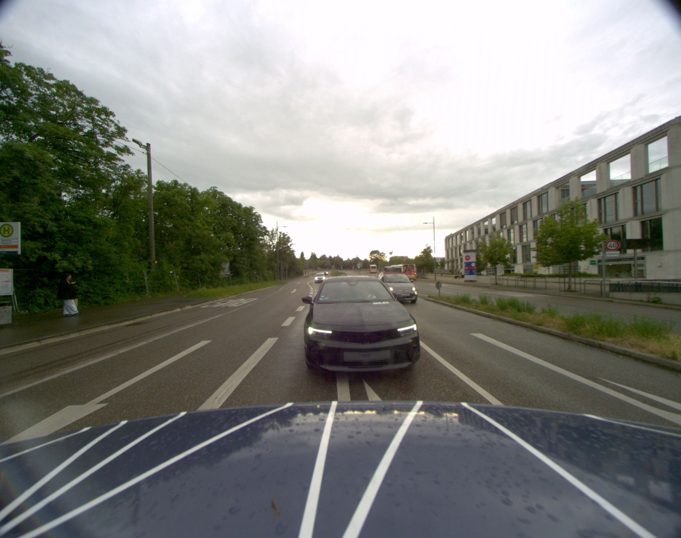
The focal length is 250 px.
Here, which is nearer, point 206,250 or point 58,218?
point 58,218

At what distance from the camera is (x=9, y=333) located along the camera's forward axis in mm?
7540

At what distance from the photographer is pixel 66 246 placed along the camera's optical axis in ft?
38.5

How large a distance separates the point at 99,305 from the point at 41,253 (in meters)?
3.49

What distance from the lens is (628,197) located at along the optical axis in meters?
29.0

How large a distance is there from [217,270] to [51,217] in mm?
16071

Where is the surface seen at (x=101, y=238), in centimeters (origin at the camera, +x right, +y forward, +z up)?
(-1406, 1451, 175)

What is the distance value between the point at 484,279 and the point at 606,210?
15924 mm

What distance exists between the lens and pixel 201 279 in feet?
79.7

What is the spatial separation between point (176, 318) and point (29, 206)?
276 inches

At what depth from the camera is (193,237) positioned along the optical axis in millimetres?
23982

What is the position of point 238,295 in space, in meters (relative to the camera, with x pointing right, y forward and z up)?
(-8.28, 20.19, -2.16)

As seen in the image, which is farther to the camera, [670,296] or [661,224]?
[661,224]

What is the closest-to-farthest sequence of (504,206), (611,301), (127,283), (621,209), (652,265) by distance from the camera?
(611,301)
(127,283)
(652,265)
(621,209)
(504,206)

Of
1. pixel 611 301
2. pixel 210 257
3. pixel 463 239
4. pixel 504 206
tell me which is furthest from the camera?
pixel 463 239

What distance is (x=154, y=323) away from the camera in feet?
32.2

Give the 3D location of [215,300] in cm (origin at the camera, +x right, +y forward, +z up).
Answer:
(-825, 1632, -209)

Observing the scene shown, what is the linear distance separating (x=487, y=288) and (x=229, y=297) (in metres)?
22.9

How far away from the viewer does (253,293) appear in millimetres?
23142

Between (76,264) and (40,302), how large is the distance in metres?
2.07

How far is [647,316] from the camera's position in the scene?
1023 centimetres

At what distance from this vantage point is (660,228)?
84.7 feet

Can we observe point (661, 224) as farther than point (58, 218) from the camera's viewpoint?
Yes
